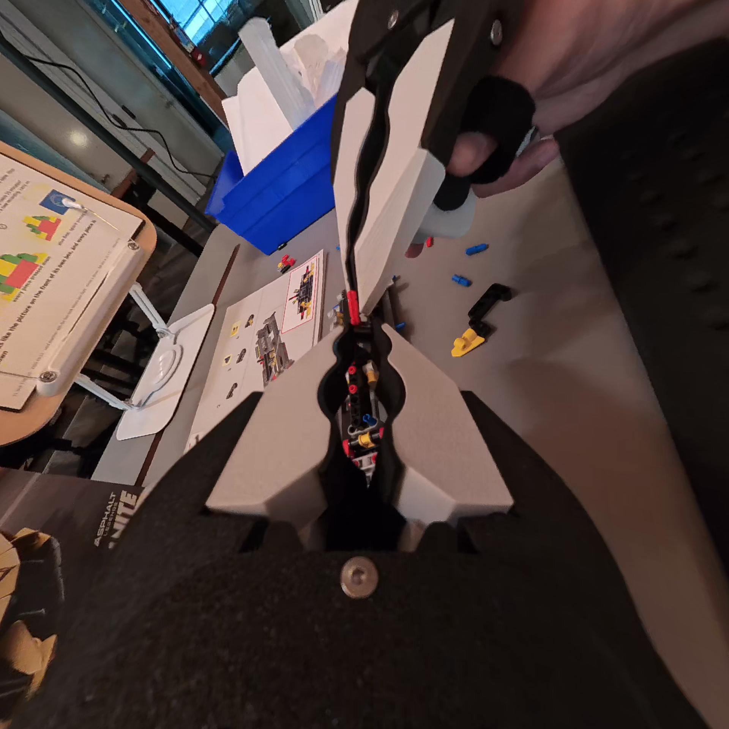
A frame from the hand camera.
<question>Give me the depth of the red pin at (x=353, y=305). Report lengths in cm.</question>
<answer>13.8</answer>
<question>Could you tell me how far apart the red pin at (x=353, y=305) and the chassis at (x=361, y=414) really are? Report lengths in cm.</question>
<answer>8.3</answer>
<question>Is the blue bin at (x=284, y=197) nearer the camera than the spot at (x=98, y=11), or is it the reverse?</question>
<answer>blue bin at (x=284, y=197)</answer>
<question>Tell me how far into the scene the chassis at (x=361, y=414) sits, measured from the camera. Report lengths in cm.</question>
<answer>19.6</answer>
<question>Is the camera closer to the spot at (x=596, y=447) than to the spot at (x=71, y=561)? Yes or no?</question>
<answer>yes</answer>
